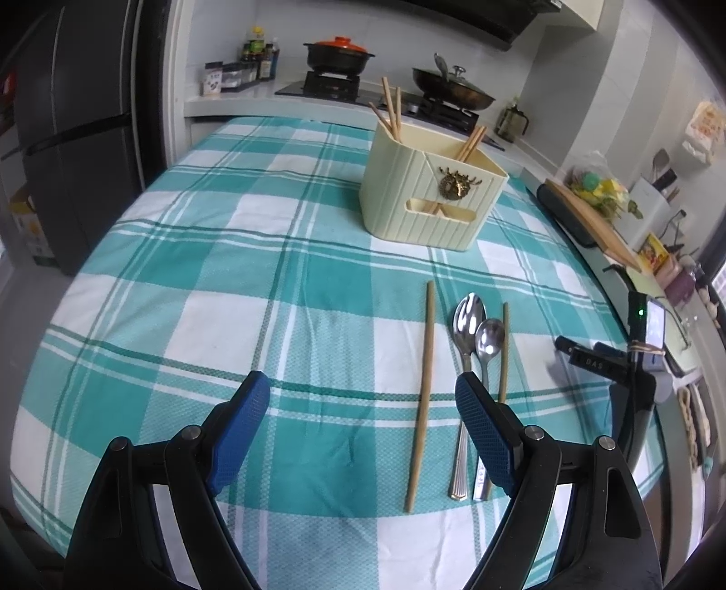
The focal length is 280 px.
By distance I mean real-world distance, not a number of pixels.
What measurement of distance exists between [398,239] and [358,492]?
275 mm

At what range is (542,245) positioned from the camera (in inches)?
18.05

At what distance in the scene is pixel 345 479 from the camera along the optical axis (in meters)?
0.16

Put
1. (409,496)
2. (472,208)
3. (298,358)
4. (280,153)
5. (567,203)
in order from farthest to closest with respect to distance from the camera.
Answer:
(567,203), (280,153), (472,208), (298,358), (409,496)

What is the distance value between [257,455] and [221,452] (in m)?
0.11

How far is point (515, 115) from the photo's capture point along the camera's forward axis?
89.1cm

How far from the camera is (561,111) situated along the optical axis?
2.211 ft

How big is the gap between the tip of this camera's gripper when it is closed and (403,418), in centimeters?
9.3

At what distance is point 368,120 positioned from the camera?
610mm

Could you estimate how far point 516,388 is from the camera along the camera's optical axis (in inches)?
9.34

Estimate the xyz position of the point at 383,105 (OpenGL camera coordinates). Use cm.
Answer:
(6.8, 58.0, -69.0)

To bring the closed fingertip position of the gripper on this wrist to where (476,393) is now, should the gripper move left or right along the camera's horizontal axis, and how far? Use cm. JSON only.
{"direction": "right", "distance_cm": 4.5}

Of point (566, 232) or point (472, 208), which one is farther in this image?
point (566, 232)

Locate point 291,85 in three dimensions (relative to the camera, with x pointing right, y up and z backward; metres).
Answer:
(-0.237, 0.730, -0.725)

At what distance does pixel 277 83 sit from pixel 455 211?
0.93m

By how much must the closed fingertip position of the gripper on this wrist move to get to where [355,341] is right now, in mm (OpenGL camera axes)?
(-4, 1, -105)

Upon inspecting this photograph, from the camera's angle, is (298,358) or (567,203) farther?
(567,203)

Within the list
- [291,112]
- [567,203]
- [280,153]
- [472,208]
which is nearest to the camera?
[472,208]

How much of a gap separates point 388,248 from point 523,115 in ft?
3.74

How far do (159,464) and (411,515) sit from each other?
16.4cm

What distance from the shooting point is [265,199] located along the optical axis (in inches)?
13.39

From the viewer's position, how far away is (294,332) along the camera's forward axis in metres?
0.23

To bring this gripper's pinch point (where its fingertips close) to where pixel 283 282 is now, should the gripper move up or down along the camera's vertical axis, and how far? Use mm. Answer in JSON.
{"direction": "up", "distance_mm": 52}

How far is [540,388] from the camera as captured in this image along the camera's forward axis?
0.795 ft

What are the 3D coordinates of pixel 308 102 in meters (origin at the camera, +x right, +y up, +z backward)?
(-0.132, 0.499, -0.571)

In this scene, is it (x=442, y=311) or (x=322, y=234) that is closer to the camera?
(x=442, y=311)

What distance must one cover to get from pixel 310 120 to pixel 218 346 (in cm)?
63.7
